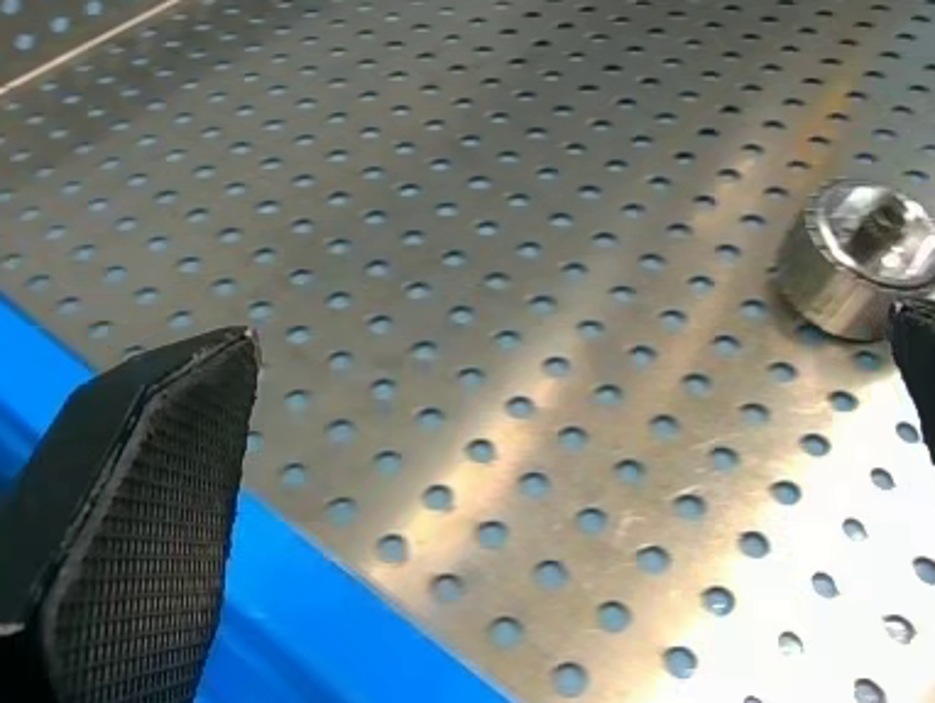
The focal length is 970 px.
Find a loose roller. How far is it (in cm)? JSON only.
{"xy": [865, 260], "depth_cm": 25.2}
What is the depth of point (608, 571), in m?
0.217
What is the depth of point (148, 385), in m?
0.084
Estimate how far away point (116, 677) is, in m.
0.069
